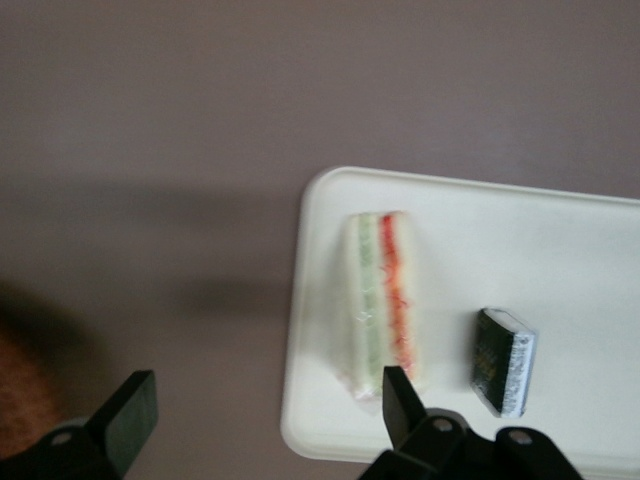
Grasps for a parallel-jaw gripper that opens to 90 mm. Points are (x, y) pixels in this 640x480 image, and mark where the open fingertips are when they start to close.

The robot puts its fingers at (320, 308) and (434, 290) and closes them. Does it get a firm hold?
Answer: Yes

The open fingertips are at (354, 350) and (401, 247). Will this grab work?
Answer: No

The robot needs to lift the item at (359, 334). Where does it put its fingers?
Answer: [[328, 330], [423, 307]]

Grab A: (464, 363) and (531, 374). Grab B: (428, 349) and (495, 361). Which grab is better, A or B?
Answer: A

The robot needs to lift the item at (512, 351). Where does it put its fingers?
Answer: [[461, 356], [536, 364]]

